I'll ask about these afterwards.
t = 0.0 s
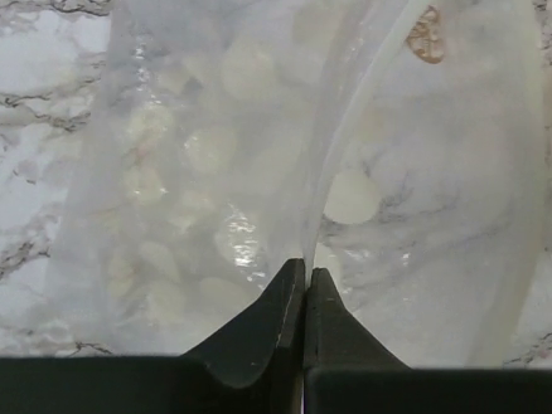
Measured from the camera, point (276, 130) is 30.4 centimetres away.
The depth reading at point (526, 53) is 27.2 centimetres.
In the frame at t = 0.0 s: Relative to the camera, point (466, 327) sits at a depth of 28.8 centimetres.
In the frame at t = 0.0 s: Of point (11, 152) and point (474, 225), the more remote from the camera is point (11, 152).
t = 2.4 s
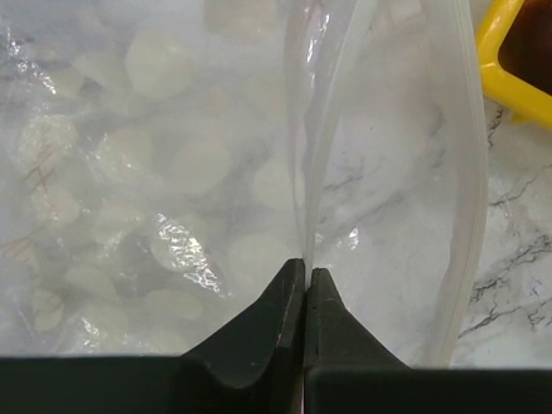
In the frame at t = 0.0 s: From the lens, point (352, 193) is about 29.8 centimetres away.
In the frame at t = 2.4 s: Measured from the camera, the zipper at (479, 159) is 27.9 centimetres away.
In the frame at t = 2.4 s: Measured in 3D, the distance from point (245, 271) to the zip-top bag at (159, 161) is 8.1 centimetres.
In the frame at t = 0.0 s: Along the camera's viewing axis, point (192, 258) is 31.7 centimetres out.
